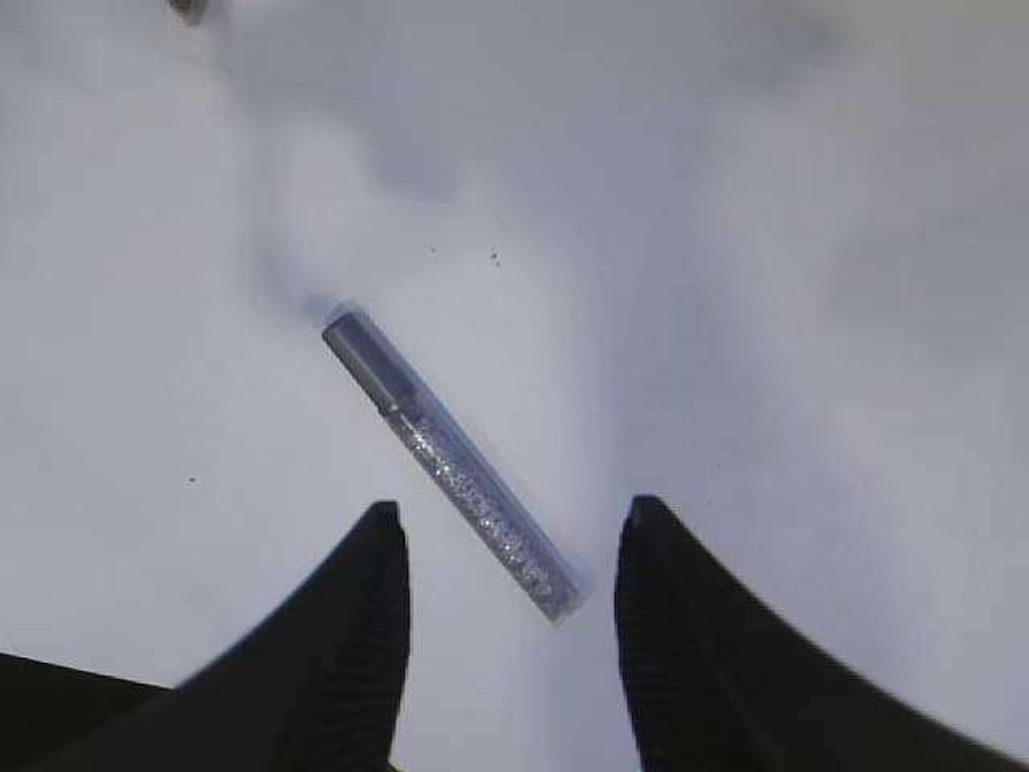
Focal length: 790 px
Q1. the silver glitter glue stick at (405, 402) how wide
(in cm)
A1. Around 1.7 centimeters, I'd say.

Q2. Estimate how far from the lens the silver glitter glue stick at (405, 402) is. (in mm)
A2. Somewhere near 245 millimeters.

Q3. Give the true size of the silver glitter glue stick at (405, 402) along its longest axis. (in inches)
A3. Maybe 5.0 inches.

